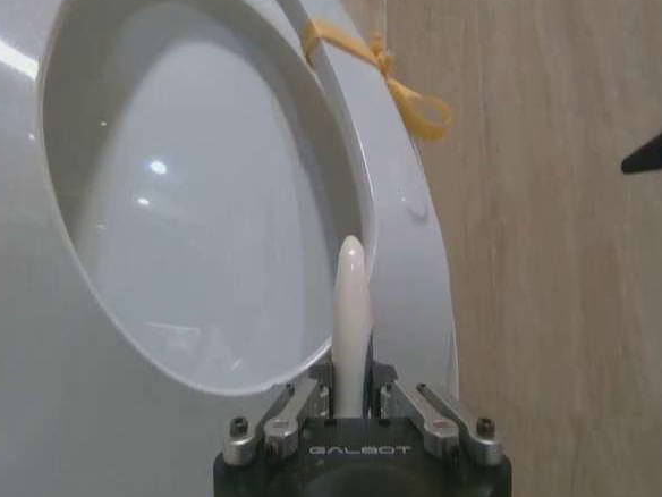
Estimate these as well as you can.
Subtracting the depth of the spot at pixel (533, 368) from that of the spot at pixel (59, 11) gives -310mm.
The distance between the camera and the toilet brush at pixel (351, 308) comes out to 178mm.
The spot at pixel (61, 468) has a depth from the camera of 174mm.
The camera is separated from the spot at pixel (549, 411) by 485mm.
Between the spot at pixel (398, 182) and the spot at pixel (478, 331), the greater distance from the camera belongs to the spot at pixel (478, 331).
